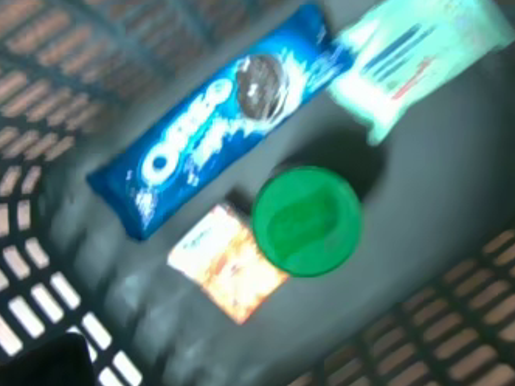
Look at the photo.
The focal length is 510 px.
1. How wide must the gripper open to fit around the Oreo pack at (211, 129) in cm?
5.5 cm
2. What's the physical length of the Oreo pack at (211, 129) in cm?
19.6 cm
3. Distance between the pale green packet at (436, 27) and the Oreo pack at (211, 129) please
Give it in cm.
17.8 cm
